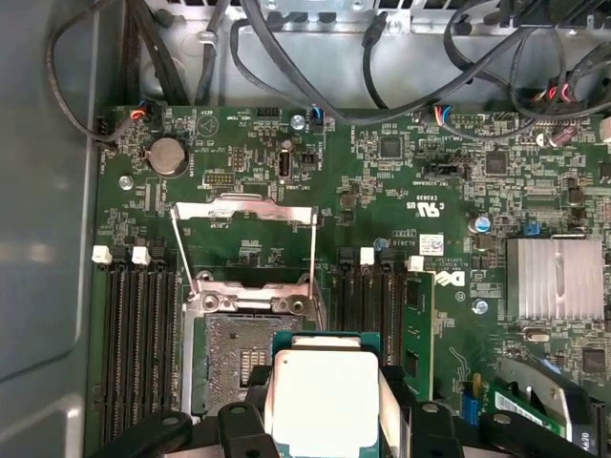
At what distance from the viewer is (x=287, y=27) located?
0.744 ft

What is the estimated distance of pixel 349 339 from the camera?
0.16 meters

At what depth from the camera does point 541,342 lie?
0.661 feet

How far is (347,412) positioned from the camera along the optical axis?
15.3 centimetres

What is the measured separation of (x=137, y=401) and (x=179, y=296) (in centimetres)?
6.0

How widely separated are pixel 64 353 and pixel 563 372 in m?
0.26

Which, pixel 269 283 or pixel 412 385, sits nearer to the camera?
pixel 412 385

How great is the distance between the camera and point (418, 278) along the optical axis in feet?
0.60

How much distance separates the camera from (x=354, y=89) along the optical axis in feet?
0.73

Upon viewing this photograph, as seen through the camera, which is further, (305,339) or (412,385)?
(412,385)

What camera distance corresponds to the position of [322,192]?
0.21 meters

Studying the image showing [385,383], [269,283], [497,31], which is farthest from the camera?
[497,31]

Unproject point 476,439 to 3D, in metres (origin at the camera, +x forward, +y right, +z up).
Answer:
(0.105, 0.049, -0.058)

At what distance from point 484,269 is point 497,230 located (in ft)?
0.07

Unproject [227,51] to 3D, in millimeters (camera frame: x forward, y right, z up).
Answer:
(228, -46, 110)

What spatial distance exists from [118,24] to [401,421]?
0.25 metres

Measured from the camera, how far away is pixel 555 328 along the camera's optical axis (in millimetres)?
202

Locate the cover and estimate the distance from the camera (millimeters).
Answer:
(243,209), 207 millimeters

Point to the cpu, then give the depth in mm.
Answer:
(325,395), 153 mm
